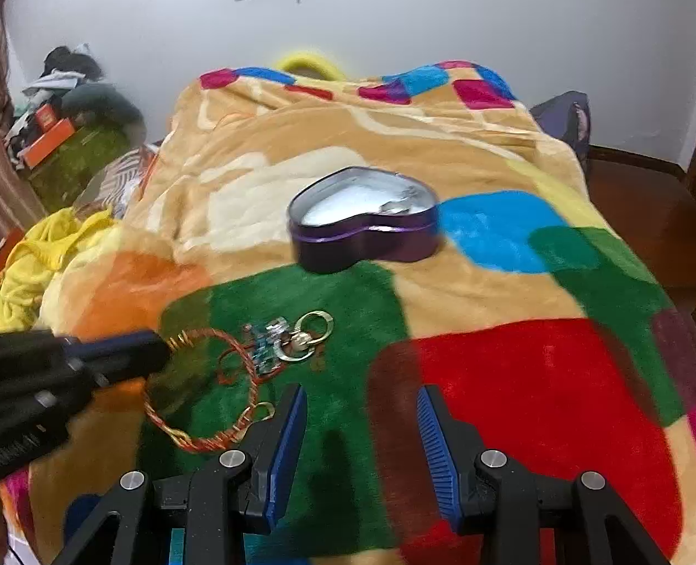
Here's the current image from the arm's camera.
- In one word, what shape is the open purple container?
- Heart
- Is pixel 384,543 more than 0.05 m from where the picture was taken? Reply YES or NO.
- YES.
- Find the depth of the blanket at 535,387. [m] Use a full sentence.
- The picture puts the blanket at 535,387 at a depth of 0.136 m.
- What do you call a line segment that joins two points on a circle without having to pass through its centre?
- A chord
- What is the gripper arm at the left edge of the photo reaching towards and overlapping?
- A red and gold cord loop
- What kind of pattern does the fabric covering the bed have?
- It has large, rounded blocks of bright colours on a tan background.
